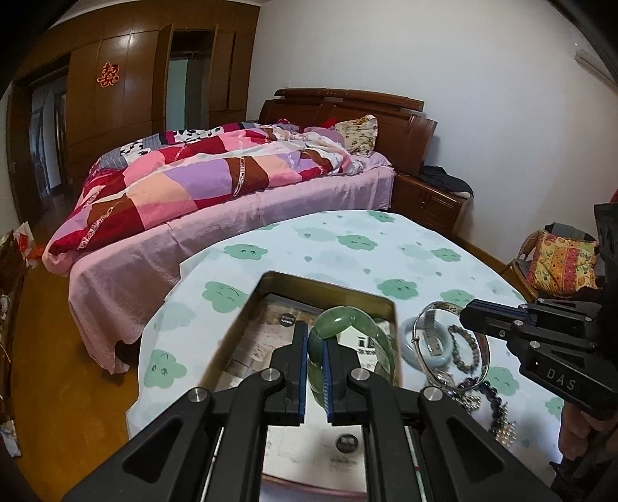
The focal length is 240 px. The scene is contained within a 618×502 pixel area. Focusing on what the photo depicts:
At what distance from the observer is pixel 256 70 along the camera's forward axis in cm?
247.7

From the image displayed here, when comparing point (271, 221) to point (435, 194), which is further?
point (435, 194)

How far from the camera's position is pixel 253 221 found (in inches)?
35.10

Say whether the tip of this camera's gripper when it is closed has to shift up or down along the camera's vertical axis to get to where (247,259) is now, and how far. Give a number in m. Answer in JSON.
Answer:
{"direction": "up", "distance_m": 0.045}

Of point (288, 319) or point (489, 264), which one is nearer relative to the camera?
point (288, 319)

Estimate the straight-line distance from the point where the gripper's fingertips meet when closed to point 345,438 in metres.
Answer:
0.115

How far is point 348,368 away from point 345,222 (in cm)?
39.8

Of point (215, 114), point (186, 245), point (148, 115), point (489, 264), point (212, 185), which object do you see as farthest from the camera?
point (215, 114)

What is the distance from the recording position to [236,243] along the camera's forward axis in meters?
0.366

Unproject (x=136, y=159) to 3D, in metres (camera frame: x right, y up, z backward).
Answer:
(-0.807, 0.493, -0.794)

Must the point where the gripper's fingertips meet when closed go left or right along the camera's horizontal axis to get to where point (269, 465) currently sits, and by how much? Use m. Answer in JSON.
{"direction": "left", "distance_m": 0.032}

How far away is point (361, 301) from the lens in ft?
0.847

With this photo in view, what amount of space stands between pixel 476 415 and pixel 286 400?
0.242m

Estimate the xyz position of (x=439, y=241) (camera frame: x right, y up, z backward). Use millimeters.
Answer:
(270, 53, -451)

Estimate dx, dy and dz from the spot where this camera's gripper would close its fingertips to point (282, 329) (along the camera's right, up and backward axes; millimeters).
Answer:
(-31, -33, -120)

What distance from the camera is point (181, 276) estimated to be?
34.9 cm

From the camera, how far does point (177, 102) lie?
2636 mm

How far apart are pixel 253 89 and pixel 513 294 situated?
147.68 inches

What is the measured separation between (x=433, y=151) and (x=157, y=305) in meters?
2.063

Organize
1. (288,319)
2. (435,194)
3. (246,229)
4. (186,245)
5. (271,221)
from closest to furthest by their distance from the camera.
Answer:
(288,319), (186,245), (246,229), (271,221), (435,194)

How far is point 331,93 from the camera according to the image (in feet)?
6.012

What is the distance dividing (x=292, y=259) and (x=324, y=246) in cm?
6.4

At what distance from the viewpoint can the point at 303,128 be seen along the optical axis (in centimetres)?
204.5

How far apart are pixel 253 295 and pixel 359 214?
334mm

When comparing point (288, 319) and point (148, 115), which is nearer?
point (288, 319)

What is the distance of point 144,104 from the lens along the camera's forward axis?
183.9 centimetres

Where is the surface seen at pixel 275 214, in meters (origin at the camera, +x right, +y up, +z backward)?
(-0.149, 0.214, -0.959)
